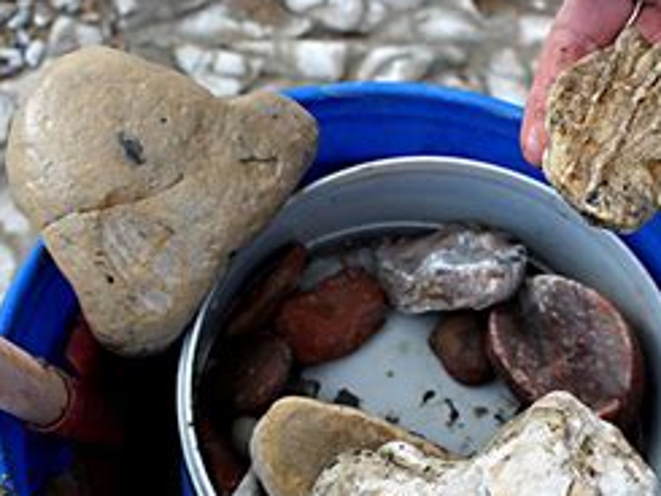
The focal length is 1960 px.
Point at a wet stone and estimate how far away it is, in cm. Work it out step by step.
Location: (567, 349)
Edge pixels: (500, 305), (640, 392)
Apparent span = √((640 − 500)² + (392 − 305)²) = 165 px
Actual span ≈ 7.2 cm
Distance from the camera = focal length × actual span ÷ apparent span = 1960 × 7.2 ÷ 165 = 85.5 cm
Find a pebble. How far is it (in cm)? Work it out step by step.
Location: (333, 316)
Edge pixels: (287, 341), (381, 289)
Apparent span = √((381 − 287)² + (341 − 289)²) = 107 px
Actual span ≈ 4.9 cm
Distance from the camera = focal length × actual span ÷ apparent span = 1960 × 4.9 ÷ 107 = 89.8 cm
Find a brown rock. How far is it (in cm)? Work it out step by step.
Location: (149, 184)
Edge pixels: (44, 235), (308, 114)
Apparent span = √((308 − 44)² + (235 − 114)²) = 290 px
Actual span ≈ 11.9 cm
Distance from the camera = focal length × actual span ÷ apparent span = 1960 × 11.9 ÷ 290 = 80.4 cm
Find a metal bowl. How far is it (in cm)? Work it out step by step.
Location: (403, 335)
Edge pixels: (182, 367), (651, 281)
Apparent span = √((651 − 182)² + (367 − 281)²) = 477 px
Actual span ≈ 21.5 cm
Distance from the camera = focal length × actual span ÷ apparent span = 1960 × 21.5 ÷ 477 = 88.3 cm
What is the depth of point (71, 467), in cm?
87.1
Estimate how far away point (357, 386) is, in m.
0.896
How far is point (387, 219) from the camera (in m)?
0.915
